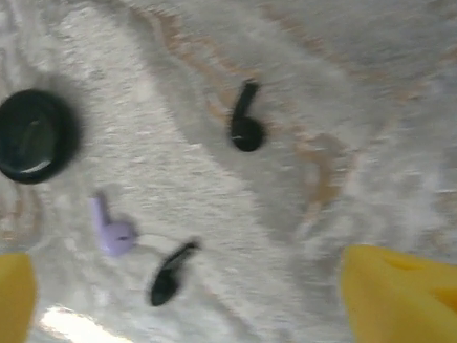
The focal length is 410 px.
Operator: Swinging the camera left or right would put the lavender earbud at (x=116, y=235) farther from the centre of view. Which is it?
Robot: Right
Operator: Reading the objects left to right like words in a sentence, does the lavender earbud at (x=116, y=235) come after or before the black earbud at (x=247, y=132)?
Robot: Before
